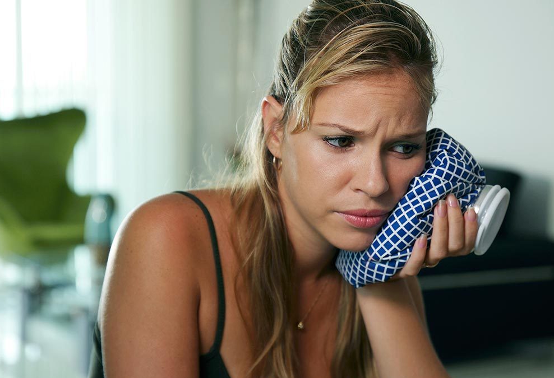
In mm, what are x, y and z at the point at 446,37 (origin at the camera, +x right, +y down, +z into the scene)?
(949, -850, 3793)

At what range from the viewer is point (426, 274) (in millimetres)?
3007

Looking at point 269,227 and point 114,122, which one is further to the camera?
point 114,122

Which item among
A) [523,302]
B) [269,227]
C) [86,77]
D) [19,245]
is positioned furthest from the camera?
[86,77]

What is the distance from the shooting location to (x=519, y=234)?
11.9 ft

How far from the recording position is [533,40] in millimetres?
3456

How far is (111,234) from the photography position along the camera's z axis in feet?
15.9

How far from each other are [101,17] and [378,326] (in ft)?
15.3

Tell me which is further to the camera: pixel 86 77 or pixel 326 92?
pixel 86 77

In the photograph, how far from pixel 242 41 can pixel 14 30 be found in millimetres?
2073

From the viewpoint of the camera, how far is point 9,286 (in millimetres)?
4843

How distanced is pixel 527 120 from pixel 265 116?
2696mm

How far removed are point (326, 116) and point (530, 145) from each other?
2.81m

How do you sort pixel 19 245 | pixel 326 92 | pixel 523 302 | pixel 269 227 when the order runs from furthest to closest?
pixel 19 245 > pixel 523 302 > pixel 269 227 > pixel 326 92

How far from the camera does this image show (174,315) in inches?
42.7

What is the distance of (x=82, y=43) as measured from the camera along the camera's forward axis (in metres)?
5.23

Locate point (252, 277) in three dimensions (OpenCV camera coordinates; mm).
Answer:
(-43, 157, 1200)

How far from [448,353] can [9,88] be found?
358 centimetres

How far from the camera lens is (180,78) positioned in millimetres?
5843

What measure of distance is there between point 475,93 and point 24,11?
3.23 m

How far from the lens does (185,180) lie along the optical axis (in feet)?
19.7

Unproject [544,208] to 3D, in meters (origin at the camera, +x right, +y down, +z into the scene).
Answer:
(1.38, 0.10, 3.51)

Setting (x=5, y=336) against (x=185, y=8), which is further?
(x=185, y=8)
